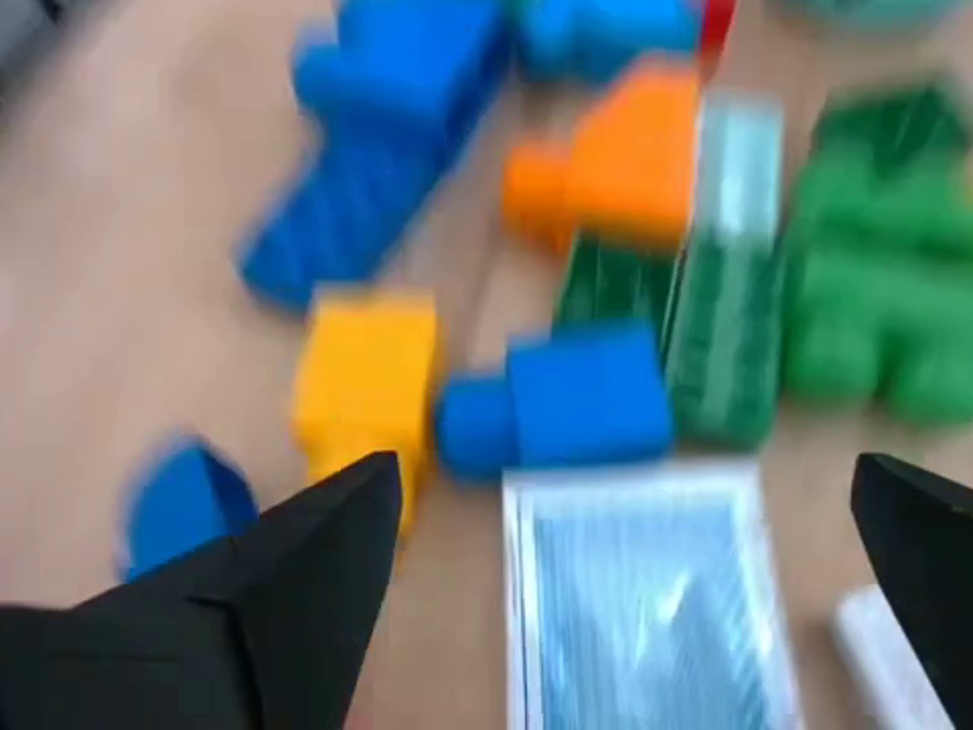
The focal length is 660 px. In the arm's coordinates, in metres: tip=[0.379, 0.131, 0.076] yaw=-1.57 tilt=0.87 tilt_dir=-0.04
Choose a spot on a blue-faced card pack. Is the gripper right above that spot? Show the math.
Blue-faced card pack: at (651, 589)
Spot straight below the gripper: (605, 561)
Gap right in the picture ≈ 0.011 m
Gap up in the picture ≈ -0.006 m
Picture right, in the arm's axes = (cos(yaw), sin(yaw)) = (cos(-1.57), sin(-1.57)) = (0.001, -1.000)
Picture up, in the arm's axes = (-sin(yaw), cos(yaw)) = (1.000, 0.001)
Move = gap right × picture right + gap up × picture up = 0.011 × (0.001, -1.000) + (-0.006) × (1.000, 0.001) = (-0.006, -0.011) m
Target = tip + move = (0.379, 0.131) + (-0.006, -0.011) = (0.373, 0.120) m
Distance to move = √((-0.006)² + (-0.011)²) = 0.013 m
Lined up (within 0.02 m)? 0.013 < 0.02, so yes
